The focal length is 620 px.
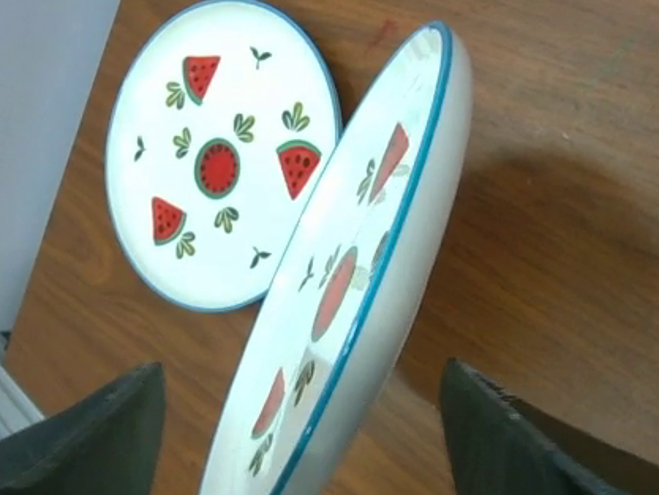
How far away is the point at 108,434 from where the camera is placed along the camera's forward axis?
0.331 ft

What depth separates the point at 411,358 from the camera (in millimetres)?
359

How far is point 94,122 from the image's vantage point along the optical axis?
0.509 m

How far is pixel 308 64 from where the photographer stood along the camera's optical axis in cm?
37.8

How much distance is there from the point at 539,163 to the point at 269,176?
6.49 inches

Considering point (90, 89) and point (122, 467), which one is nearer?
point (122, 467)

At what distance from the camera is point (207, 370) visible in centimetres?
44.2

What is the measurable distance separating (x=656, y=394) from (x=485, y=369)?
83 millimetres

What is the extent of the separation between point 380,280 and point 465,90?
58mm

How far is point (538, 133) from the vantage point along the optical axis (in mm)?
326

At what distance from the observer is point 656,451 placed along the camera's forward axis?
0.959 feet

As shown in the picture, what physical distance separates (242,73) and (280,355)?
0.219 metres

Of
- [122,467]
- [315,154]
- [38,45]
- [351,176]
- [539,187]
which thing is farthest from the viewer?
[38,45]

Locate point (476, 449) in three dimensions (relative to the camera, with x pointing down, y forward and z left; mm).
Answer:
(38, 114, -27)

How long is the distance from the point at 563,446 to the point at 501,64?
0.928 feet

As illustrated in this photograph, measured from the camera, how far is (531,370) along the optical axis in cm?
32.4

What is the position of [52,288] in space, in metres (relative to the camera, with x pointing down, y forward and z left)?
(0.036, 0.539, 0.245)

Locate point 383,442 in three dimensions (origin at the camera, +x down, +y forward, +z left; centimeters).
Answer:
(11.7, 36.8, -3.2)

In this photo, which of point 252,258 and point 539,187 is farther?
point 252,258

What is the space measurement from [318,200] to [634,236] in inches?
5.97

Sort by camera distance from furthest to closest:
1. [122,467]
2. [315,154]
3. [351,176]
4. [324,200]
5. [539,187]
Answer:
1. [315,154]
2. [539,187]
3. [324,200]
4. [351,176]
5. [122,467]

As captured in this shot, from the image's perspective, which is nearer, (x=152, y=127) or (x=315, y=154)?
(x=315, y=154)

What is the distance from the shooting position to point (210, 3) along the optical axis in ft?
1.361
